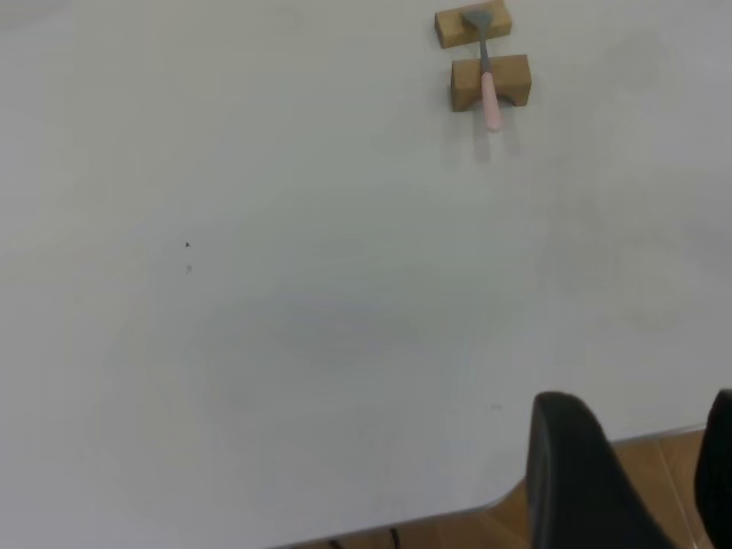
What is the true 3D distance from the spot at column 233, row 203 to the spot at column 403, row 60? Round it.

20 centimetres

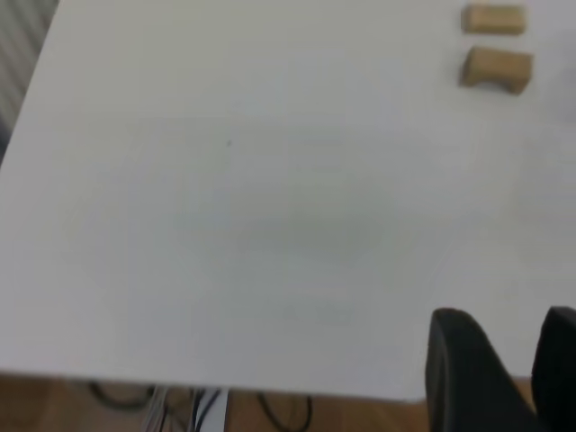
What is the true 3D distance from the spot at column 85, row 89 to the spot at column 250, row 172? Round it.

20 centimetres

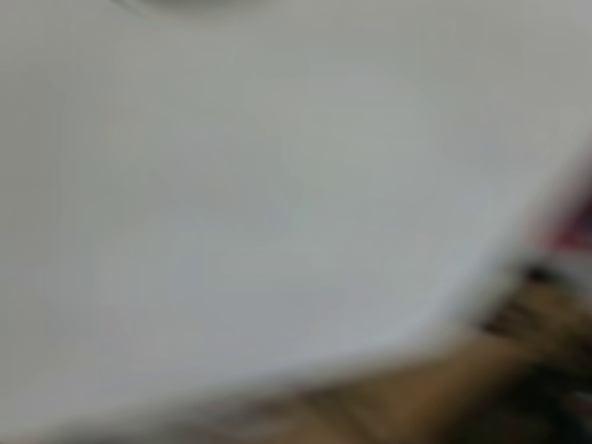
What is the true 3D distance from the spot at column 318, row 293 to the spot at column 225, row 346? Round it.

6 centimetres

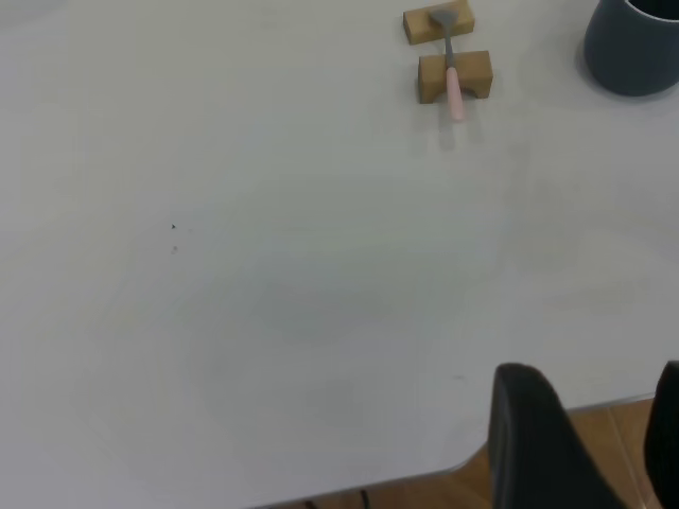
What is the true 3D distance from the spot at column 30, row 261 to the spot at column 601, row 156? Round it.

48 centimetres

